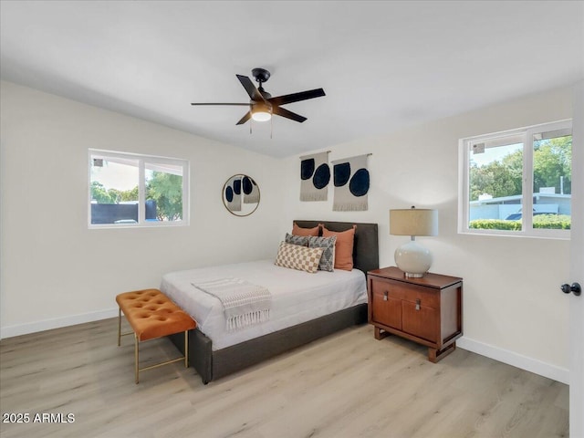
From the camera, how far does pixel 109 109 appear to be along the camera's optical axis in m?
3.44

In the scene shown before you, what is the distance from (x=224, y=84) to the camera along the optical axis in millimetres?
2594

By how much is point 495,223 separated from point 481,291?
0.66 metres

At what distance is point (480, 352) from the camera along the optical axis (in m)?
2.63

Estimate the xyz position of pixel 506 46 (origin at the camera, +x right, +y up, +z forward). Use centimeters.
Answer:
(136, 109, 179)

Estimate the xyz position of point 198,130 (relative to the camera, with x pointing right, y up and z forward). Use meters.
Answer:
(-1.30, 1.23, 3.94)

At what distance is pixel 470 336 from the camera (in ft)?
8.92

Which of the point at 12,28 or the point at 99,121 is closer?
the point at 12,28

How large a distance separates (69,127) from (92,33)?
1.61 metres

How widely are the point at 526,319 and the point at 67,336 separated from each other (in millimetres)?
4401

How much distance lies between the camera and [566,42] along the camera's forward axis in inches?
67.4

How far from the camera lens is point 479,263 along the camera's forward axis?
2648mm

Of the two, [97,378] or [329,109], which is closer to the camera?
[97,378]

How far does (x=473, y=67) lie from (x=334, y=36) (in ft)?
3.44

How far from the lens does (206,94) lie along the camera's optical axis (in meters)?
2.83

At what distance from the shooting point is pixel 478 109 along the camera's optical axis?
104 inches

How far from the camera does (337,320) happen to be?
3.03 meters

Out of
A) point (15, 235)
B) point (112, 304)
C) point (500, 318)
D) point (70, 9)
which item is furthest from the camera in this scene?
point (112, 304)

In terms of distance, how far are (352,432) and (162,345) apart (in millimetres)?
1989

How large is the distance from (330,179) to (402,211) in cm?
162

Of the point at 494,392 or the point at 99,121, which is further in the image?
the point at 99,121

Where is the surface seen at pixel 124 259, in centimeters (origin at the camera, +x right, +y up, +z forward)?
(-214, -52, 362)

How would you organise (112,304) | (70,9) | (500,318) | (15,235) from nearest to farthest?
1. (70,9)
2. (500,318)
3. (15,235)
4. (112,304)
